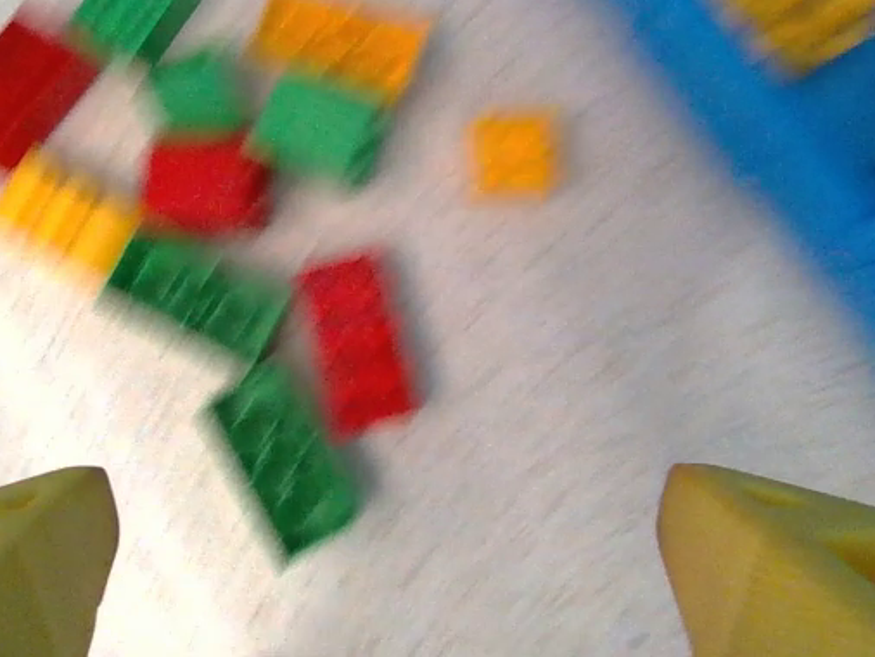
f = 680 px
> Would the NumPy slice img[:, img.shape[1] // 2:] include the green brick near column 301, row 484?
No.
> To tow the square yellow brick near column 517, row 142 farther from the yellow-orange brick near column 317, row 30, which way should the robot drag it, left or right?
Right.
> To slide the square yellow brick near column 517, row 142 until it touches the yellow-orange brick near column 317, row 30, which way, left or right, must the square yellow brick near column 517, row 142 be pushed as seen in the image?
Left.
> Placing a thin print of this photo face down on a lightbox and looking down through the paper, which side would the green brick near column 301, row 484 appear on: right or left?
Right.
